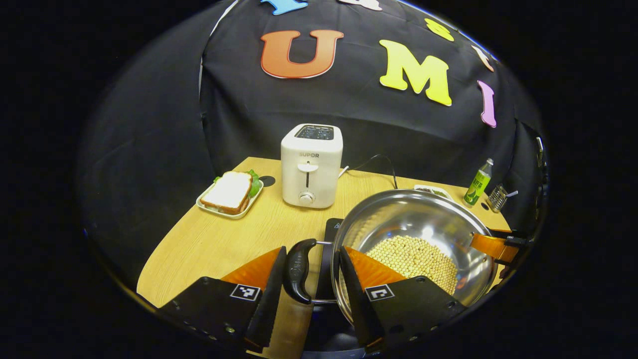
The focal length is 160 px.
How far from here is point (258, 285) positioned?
2.90 inches

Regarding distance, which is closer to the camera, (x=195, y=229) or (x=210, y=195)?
(x=195, y=229)

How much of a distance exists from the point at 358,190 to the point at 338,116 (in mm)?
317

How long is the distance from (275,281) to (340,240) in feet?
0.253

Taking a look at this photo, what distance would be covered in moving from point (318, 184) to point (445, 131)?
0.642m

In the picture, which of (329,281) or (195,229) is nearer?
(329,281)

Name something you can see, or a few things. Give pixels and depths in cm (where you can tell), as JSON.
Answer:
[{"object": "black cooktop", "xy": [333, 232]}, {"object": "pot", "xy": [399, 219], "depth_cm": 21.4}, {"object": "plate", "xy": [234, 216], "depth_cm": 27.7}, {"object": "desk", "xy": [209, 244], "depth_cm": 22.3}, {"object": "white toaster", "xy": [311, 166], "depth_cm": 27.3}]

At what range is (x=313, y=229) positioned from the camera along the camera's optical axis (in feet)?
0.953

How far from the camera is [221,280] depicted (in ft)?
0.209

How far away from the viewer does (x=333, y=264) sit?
0.384 feet

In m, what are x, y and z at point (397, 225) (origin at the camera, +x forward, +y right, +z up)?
(0.214, 0.122, -0.073)

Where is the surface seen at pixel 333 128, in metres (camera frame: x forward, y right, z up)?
(0.390, 0.040, 0.159)

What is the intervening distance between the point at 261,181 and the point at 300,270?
33.9cm

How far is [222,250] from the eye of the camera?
0.719ft

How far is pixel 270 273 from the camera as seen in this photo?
9.0cm

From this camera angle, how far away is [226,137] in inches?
22.21

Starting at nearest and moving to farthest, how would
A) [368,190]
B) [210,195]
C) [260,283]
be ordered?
[260,283]
[210,195]
[368,190]

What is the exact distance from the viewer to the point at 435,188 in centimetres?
44.5
